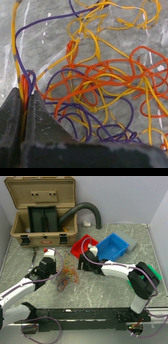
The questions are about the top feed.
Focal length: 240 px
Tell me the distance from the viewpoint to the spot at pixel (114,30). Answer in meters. 0.261m.
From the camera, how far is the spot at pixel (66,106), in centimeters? 24.5cm.
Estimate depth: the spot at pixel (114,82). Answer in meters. 0.256m.
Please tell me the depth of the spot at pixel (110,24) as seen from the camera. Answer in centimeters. 26.0cm.
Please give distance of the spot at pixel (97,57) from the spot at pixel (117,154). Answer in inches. 8.8in.
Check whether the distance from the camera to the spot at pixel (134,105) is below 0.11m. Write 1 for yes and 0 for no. 0
